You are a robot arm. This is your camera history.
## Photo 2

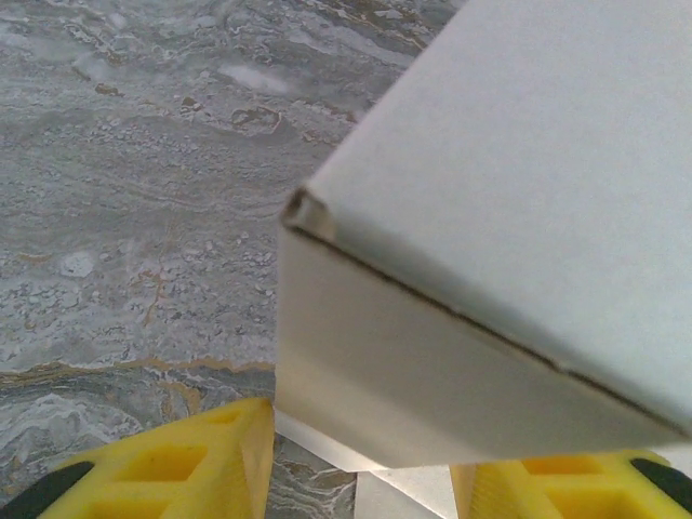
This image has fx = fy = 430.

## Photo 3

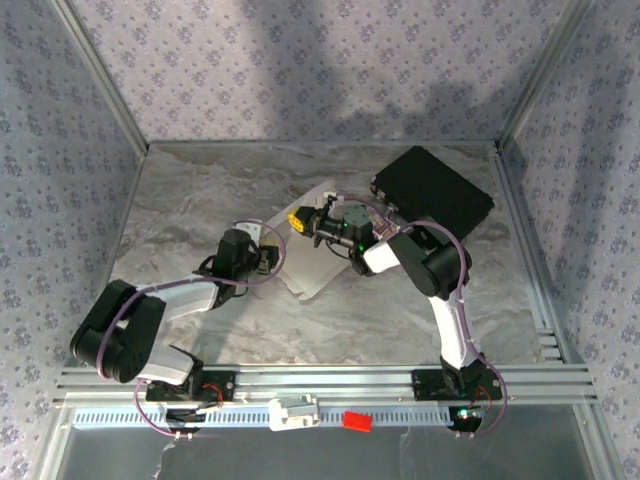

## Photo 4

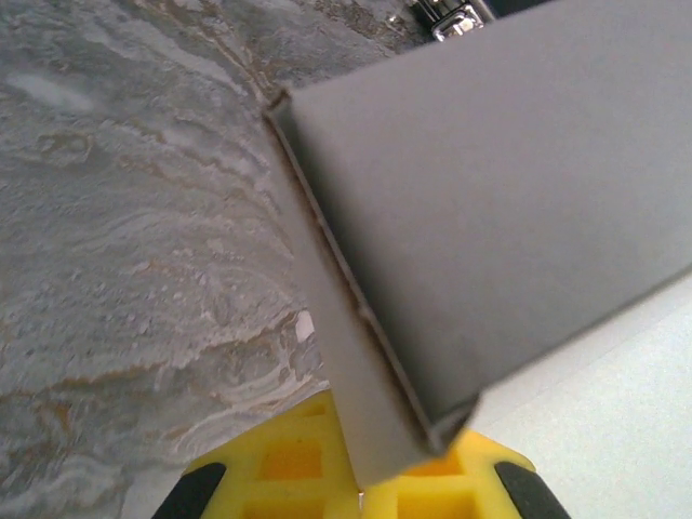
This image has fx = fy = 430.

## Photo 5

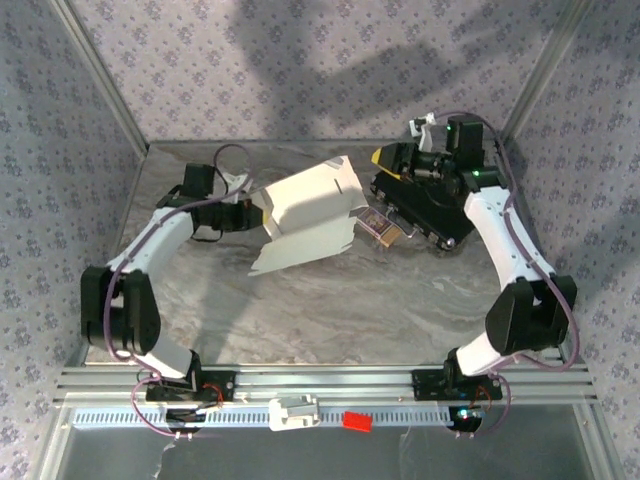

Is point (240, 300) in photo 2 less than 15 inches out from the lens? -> yes
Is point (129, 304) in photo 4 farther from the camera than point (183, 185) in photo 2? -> yes
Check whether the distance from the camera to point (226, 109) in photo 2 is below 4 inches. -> no
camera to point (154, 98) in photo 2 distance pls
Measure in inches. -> 7.3 inches
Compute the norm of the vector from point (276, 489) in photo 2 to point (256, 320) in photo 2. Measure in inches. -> 2.2 inches
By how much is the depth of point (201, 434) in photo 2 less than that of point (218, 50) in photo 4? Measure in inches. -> 7.1 inches
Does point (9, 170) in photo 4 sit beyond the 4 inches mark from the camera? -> yes
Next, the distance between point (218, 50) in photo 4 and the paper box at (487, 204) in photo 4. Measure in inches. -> 9.7 inches
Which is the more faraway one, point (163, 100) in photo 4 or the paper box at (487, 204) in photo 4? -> point (163, 100) in photo 4
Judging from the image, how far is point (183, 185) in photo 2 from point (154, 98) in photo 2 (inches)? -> 1.9 inches
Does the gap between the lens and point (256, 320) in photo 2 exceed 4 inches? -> yes
